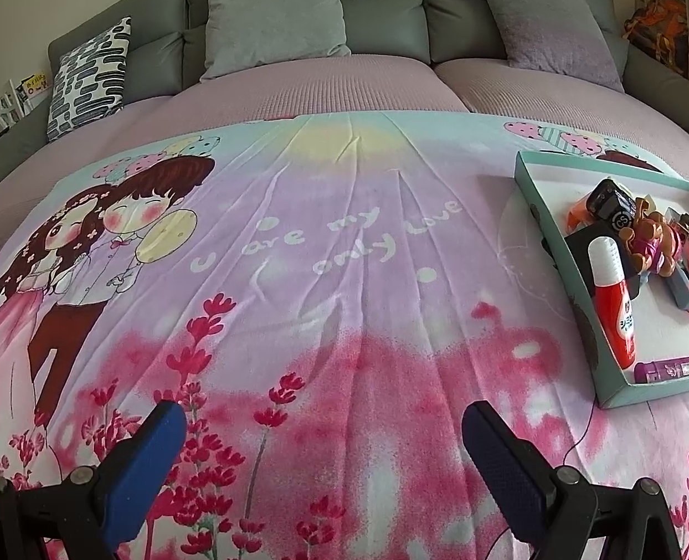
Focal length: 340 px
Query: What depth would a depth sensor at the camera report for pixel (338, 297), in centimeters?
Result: I'd say 21.1cm.
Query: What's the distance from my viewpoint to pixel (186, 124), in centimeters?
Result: The camera is 52.8cm from pixel (186, 124).
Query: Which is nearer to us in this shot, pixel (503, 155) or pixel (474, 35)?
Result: Pixel (503, 155) is closest.
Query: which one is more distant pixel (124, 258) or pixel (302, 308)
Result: It would be pixel (124, 258).
